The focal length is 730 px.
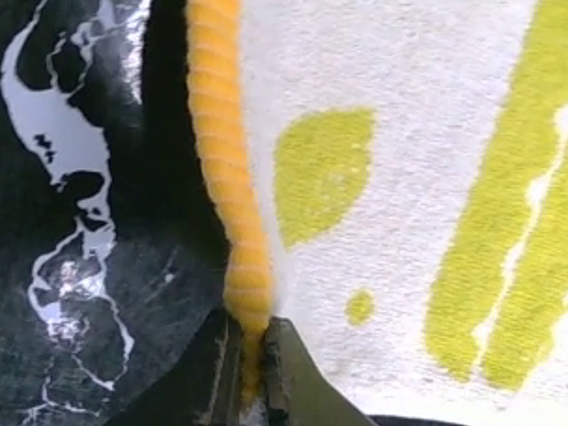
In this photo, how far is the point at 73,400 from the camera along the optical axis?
18.1cm

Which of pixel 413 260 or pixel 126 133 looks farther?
pixel 413 260

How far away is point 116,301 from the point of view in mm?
175

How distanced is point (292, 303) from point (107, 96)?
0.07 metres

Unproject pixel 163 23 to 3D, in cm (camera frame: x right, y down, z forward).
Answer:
(-2.5, -4.0, 15.4)

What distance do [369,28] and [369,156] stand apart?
0.101 feet

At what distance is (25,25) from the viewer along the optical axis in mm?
145

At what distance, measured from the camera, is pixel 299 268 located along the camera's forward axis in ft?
0.61

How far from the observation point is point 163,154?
165 mm

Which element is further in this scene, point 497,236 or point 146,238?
point 497,236

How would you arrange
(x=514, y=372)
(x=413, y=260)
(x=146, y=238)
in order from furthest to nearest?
(x=514, y=372) > (x=413, y=260) > (x=146, y=238)

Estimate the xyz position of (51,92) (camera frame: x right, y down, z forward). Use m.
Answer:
(-0.049, -0.025, 0.151)

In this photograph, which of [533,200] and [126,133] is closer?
[126,133]

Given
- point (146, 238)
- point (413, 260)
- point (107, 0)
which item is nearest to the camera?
point (107, 0)

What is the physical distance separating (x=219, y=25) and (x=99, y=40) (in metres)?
0.03

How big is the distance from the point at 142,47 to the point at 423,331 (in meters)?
0.11

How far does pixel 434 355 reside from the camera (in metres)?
0.22

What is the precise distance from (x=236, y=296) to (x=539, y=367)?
13.0 cm

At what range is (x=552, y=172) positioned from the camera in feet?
0.67

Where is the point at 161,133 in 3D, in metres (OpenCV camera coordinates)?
(-0.027, -0.018, 0.163)

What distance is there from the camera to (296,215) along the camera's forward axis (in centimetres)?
18.1

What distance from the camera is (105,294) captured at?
0.567 ft
